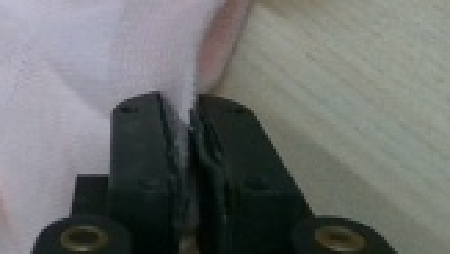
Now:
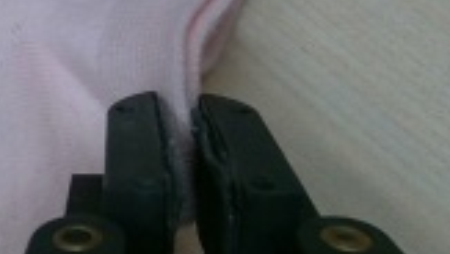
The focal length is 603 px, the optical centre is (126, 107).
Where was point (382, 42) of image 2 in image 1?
[399, 46]
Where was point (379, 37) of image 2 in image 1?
[396, 40]
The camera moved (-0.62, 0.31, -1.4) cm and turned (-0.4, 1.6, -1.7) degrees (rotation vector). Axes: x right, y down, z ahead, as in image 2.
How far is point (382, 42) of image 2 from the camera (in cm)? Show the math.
Match in image 1: (399, 46)
Lens distortion: small
Corrected for the turn = (399, 46) rotated by (0.4, -1.6, 1.7) degrees = (381, 50)
Disparity in y = 50 - 42 = 8 px, too small to triangulate
Depth by eye ≈ 13.3 cm
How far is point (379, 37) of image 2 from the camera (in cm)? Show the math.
Match in image 1: (396, 40)
Lens distortion: small
Corrected for the turn = (396, 40) rotated by (0.4, -1.6, 1.7) degrees = (378, 44)
Disparity in y = 44 - 37 = 7 px, too small to triangulate
Depth by eye ≈ 13.4 cm
